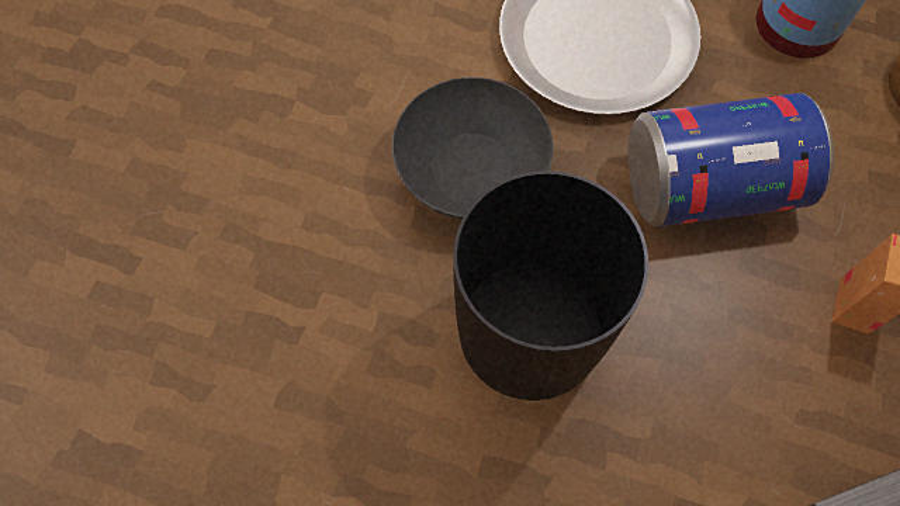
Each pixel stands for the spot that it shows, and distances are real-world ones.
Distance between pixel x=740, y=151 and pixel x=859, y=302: 116 millimeters
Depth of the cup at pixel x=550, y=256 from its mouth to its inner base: 118 millimeters
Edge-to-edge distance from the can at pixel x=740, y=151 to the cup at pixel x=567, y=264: 52 millimeters
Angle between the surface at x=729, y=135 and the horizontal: 3°
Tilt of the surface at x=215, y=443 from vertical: 90°
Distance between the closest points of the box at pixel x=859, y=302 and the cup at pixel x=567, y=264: 144 millimeters
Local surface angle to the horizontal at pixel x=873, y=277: 90°
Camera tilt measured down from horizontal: 67°
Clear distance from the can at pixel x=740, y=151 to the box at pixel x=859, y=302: 45 millimeters
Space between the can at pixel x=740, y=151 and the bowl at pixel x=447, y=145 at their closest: 52 millimeters
